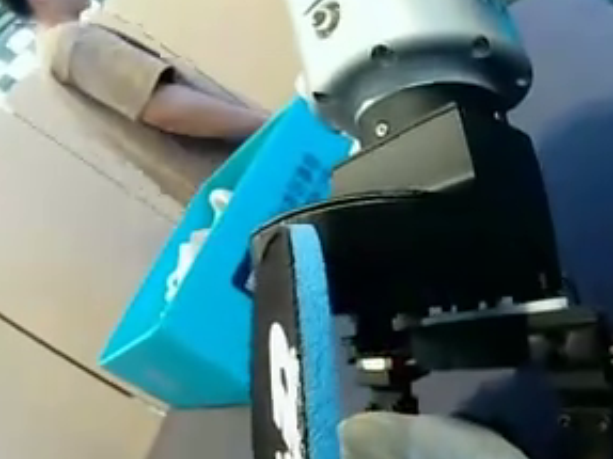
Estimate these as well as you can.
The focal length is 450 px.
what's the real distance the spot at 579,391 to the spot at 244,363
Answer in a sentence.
The actual distance between the spot at 579,391 and the spot at 244,363 is close to 331 mm.
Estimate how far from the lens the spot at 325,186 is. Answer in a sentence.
As far as I can tell, the spot at 325,186 is 547 mm from the camera.
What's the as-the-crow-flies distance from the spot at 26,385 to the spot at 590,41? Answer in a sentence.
The straight-line distance between the spot at 26,385 and the spot at 590,41 is 1836 mm.
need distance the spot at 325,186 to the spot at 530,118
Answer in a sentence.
In the real scene, the spot at 325,186 and the spot at 530,118 are separated by 253 mm, point to point.
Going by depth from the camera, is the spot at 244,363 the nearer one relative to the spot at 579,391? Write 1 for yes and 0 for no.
0
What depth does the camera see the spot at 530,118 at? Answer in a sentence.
In this image, the depth of the spot at 530,118 is roughly 391 mm.
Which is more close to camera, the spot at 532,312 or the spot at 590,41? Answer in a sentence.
Between the spot at 532,312 and the spot at 590,41, the one more in the foreground is the spot at 532,312.
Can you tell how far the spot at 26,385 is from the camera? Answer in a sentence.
The distance from the camera to the spot at 26,385 is 1382 mm.
